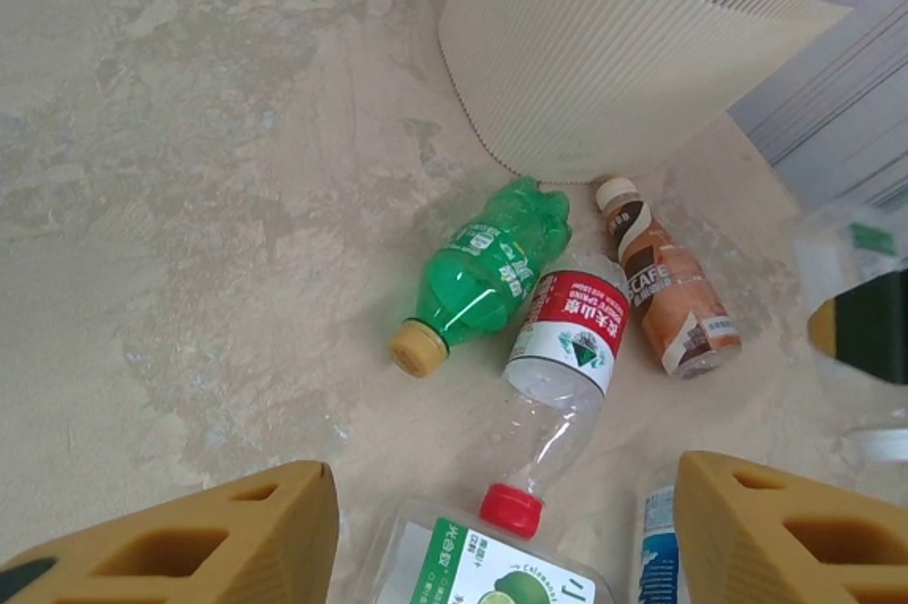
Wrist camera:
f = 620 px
To pass between the brown bottle at (673, 301) and the green bottle at (478, 269) without going around either, which side of the brown bottle at (673, 301) should the fingers skim past, right or left?
Answer: left
To have a horizontal scan of the image reach the brown bottle at (673, 301) before the green bottle at (478, 269), should it begin at the right or left edge?
Answer: right
